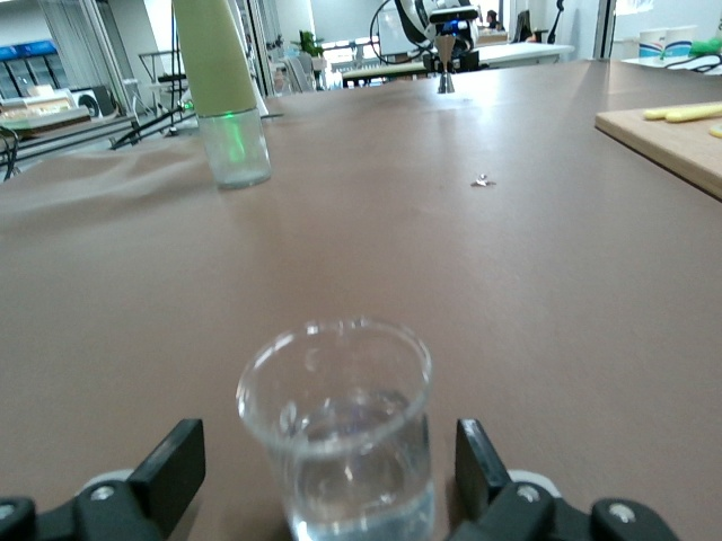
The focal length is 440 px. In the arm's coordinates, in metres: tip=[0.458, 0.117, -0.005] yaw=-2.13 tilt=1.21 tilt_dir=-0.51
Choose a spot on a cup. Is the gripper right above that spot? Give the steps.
Cup: pixel (332, 397)
Where the gripper would land: (336, 439)
Error right in the picture: about -0.004 m
Error up in the picture: about 0.025 m
Picture right, in the arm's axes = (cos(yaw), sin(yaw)) = (cos(-2.13), sin(-2.13)) = (-0.531, -0.848)
Picture up, in the arm's axes = (-sin(yaw), cos(yaw)) = (0.848, -0.531)
Move = error right * picture right + error up * picture up = -0.004 * (-0.531, -0.848) + 0.025 * (0.848, -0.531) = (0.023, -0.010) m
Goal = tip + move = (0.458, 0.117) + (0.023, -0.010) = (0.481, 0.107) m
Distance to move = sqrt(0.023^2 + (-0.010)^2) = 0.025 m
Lined up (within 0.02 m)? 0.025 >= 0.02, so no
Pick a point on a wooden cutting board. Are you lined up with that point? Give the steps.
Wooden cutting board: pixel (683, 147)
Where the gripper would land: (336, 439)
Error right in the picture: about 0.309 m
Error up in the picture: about 0.279 m
Picture right, in the arm's axes = (cos(yaw), sin(yaw)) = (cos(-2.13), sin(-2.13)) = (-0.531, -0.848)
Picture up, in the arm's axes = (-sin(yaw), cos(yaw)) = (0.848, -0.531)
Move = error right * picture right + error up * picture up = 0.309 * (-0.531, -0.848) + 0.279 * (0.848, -0.531) = (0.073, -0.410) m
Goal = tip + move = (0.458, 0.117) + (0.073, -0.410) = (0.531, -0.293) m
Distance to move = sqrt(0.073^2 + (-0.410)^2) = 0.416 m
Lined up (within 0.02 m)? 0.416 >= 0.02, so no
